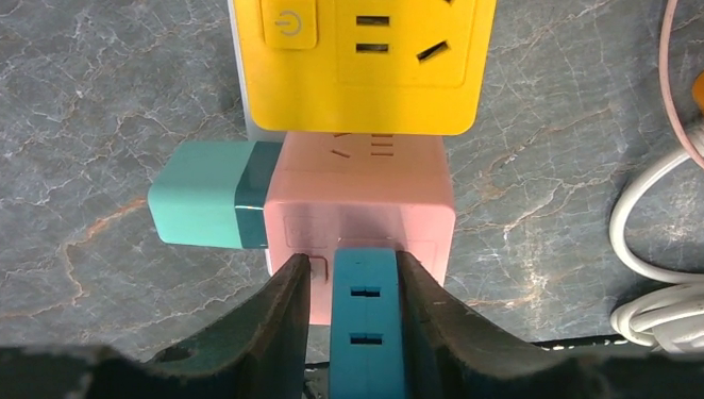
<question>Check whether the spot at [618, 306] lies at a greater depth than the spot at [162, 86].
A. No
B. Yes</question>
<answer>B. Yes</answer>
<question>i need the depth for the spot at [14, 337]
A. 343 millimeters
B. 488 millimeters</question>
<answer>A. 343 millimeters</answer>
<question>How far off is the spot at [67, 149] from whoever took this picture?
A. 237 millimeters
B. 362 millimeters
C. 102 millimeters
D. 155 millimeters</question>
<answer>A. 237 millimeters</answer>
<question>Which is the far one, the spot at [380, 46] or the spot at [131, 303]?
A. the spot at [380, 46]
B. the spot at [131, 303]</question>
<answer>B. the spot at [131, 303]</answer>
